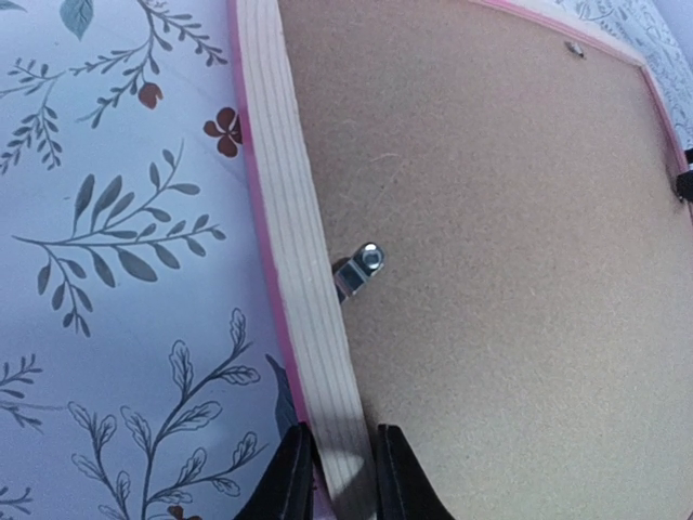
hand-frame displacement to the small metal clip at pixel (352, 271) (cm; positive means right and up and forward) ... 0, 4, 3
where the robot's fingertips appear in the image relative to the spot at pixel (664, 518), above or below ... above
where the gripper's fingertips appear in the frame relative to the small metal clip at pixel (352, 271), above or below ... below
